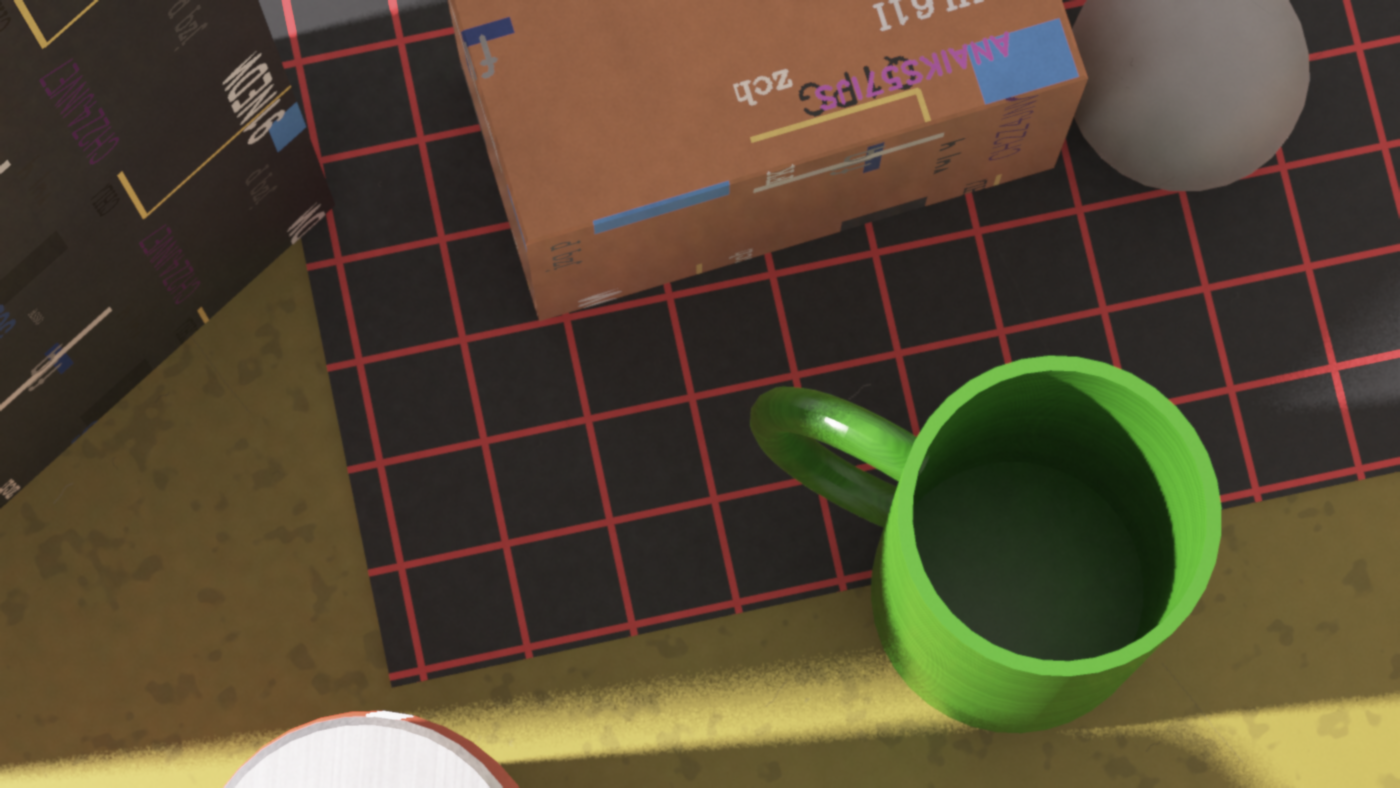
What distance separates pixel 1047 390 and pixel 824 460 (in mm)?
73

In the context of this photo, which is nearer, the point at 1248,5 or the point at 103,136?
the point at 103,136

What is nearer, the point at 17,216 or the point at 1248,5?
the point at 17,216

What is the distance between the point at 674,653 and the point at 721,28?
152mm

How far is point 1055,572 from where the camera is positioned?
0.886 meters

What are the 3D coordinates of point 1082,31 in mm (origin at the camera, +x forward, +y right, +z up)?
(874, 88, 84)

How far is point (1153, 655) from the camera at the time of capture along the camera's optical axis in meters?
0.887

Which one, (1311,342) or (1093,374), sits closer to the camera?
(1093,374)

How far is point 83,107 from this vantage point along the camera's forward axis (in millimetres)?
712

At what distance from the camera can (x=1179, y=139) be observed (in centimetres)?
86.2

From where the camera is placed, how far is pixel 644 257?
0.868m

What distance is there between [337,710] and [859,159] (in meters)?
0.179

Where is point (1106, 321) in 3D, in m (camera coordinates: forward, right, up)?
(0.901, 0.097, 0.017)

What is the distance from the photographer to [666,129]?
0.827 metres

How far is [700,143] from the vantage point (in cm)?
82.7

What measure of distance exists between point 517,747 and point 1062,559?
0.442ft

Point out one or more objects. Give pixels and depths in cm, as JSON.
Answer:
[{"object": "ball", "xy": [1190, 87], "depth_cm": 85.6}]

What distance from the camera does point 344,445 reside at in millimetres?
895
